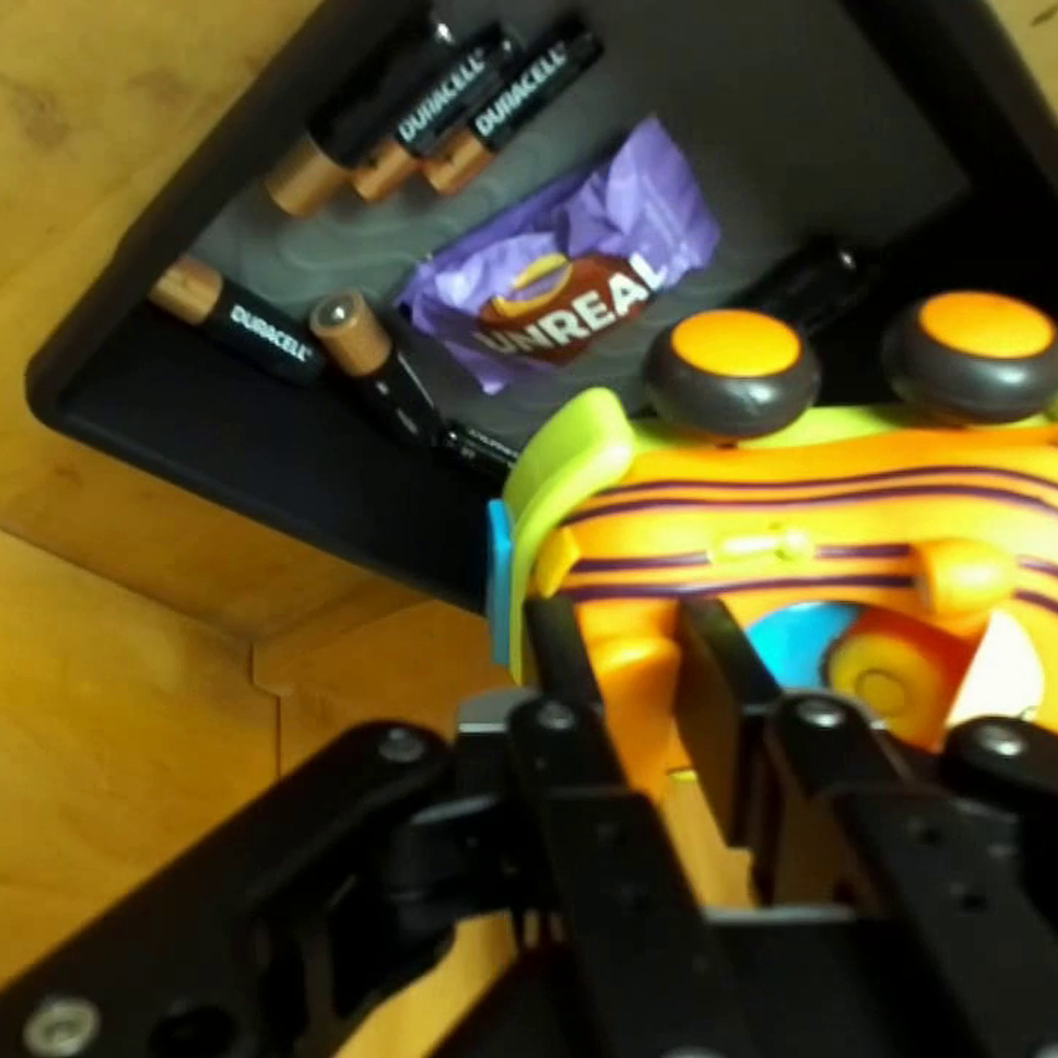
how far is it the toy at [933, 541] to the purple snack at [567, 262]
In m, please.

0.10 m

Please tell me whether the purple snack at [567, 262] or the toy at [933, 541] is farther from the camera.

The purple snack

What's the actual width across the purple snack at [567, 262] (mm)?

33 mm

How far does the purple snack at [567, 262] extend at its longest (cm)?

7 cm

